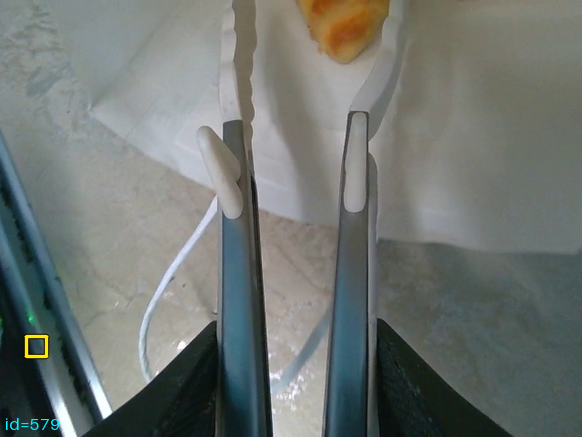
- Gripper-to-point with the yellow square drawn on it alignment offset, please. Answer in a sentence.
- For a straight-on approach to the point with the yellow square drawn on it, shift the end effector 5.8 inches to the left and 3.4 inches down.
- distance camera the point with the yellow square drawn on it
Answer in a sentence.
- Relative to the camera, the point with the yellow square drawn on it sits at a depth of 8.0 inches.
